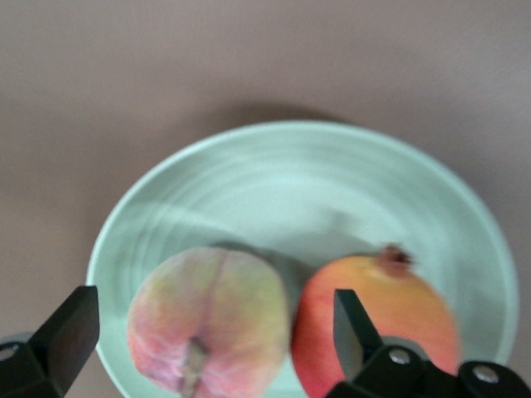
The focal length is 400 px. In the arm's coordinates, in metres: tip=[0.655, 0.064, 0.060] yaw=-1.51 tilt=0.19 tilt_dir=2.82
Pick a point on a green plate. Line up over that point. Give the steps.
Green plate: at (326, 171)
Spot straight below the gripper: (222, 281)
Error right in the picture ≈ 0.049 m
Error up in the picture ≈ 0.036 m
Picture right, in the arm's axes = (cos(yaw), sin(yaw)) = (cos(-1.51), sin(-1.51)) = (0.061, -0.998)
Picture up, in the arm's axes = (-sin(yaw), cos(yaw)) = (0.998, 0.061)
Move = error right × picture right + error up × picture up = 0.049 × (0.061, -0.998) + 0.036 × (0.998, 0.061) = (0.039, -0.047) m
Goal = tip + move = (0.655, 0.064) + (0.039, -0.047) = (0.694, 0.017) m
Distance to move = √(0.039² + (-0.047)²) = 0.061 m
Lined up before moving (within 0.02 m)? 0.061 ≥ 0.02, so no
